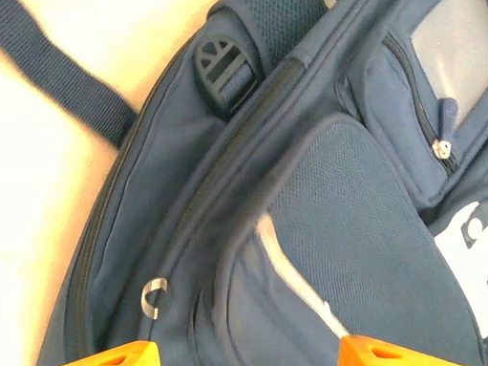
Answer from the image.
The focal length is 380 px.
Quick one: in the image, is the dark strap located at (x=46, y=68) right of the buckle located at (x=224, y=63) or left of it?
left
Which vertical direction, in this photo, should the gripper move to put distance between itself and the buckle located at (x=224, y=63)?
down
